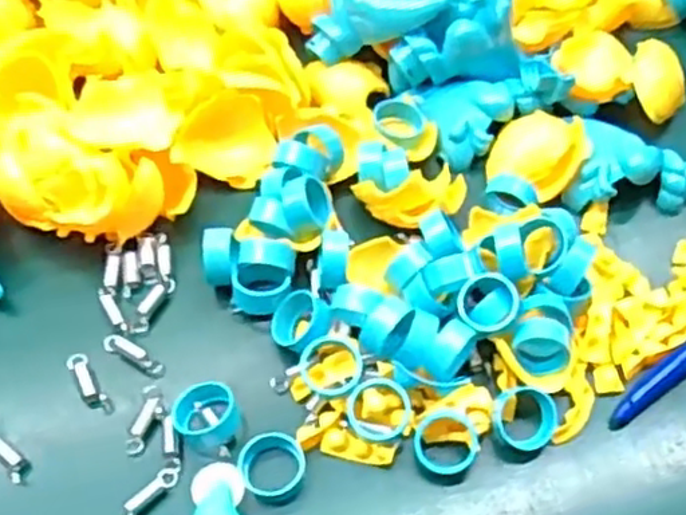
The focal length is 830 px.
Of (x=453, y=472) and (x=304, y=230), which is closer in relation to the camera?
(x=453, y=472)

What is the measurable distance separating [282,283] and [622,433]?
160 mm

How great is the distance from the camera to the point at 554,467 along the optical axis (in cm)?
33.0

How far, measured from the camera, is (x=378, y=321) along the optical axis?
13.16 inches

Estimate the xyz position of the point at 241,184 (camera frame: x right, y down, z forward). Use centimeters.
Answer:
(-4.7, -3.4, 40.9)

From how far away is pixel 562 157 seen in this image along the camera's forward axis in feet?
1.289

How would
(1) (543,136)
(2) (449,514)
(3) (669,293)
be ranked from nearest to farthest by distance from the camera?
1. (2) (449,514)
2. (3) (669,293)
3. (1) (543,136)

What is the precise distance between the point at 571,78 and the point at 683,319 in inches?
5.10

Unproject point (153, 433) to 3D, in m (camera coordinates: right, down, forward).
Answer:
(-0.077, 0.073, 0.343)

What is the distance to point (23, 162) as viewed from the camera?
0.373 metres

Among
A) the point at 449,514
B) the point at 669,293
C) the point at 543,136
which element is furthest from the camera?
the point at 543,136

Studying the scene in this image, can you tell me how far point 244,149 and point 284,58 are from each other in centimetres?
4.8

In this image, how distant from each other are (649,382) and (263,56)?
9.03 inches

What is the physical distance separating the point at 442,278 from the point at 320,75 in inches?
5.56

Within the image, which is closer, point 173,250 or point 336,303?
point 336,303

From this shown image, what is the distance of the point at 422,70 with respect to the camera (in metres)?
0.416

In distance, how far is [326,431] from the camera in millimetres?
338

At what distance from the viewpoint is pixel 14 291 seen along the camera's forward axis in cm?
39.4

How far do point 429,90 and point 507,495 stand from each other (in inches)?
8.14

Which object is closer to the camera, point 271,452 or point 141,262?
point 271,452

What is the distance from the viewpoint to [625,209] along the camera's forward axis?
1.317 ft

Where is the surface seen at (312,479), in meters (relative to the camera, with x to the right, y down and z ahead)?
(-0.012, 0.091, 0.334)

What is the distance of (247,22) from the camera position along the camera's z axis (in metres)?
0.438
